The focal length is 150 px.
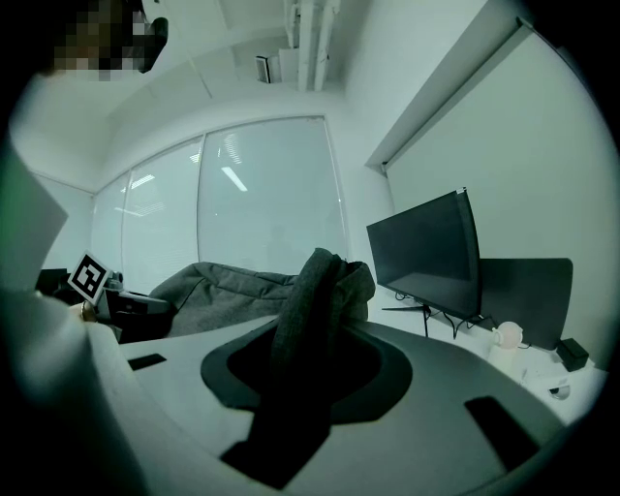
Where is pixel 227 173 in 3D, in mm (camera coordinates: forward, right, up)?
(1014, -668, 578)

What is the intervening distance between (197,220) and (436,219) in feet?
4.683

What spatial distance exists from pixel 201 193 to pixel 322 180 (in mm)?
988

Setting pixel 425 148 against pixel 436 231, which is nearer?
pixel 436 231

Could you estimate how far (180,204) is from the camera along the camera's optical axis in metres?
0.971

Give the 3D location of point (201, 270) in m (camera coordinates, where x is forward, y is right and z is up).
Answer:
(0.270, -0.235, -0.054)

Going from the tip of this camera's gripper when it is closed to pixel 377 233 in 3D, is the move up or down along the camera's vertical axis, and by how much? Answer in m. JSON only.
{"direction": "up", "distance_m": 0.116}

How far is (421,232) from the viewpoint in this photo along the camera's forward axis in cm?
42.7

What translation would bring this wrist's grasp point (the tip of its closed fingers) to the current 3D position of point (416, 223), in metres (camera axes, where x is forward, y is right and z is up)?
(0.338, 0.377, 0.132)

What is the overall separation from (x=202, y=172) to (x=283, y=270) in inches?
42.11

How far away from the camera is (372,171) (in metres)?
1.066

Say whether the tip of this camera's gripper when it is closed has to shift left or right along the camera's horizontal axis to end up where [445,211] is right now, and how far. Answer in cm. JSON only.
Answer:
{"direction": "right", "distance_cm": 38.1}

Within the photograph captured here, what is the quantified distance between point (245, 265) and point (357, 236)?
0.850 metres

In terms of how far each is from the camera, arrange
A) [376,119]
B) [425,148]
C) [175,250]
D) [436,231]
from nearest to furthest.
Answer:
[436,231], [425,148], [376,119], [175,250]

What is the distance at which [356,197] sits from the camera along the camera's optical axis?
105.6 centimetres

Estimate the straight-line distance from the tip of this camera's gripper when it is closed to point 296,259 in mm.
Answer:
937

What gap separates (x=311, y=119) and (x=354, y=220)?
1.000 metres

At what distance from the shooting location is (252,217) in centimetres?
102.1

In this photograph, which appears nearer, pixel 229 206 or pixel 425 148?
pixel 425 148

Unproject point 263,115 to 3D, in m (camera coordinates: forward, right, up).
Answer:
(1.030, -0.419, 1.176)

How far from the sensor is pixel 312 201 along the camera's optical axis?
41.70 inches

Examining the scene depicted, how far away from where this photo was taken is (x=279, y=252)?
3.379ft

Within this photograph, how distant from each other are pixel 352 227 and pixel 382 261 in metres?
0.384

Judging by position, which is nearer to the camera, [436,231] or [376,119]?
[436,231]

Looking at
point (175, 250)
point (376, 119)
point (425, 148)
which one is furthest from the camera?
point (175, 250)

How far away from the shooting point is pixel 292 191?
105.0cm

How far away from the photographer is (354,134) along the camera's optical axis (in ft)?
3.510
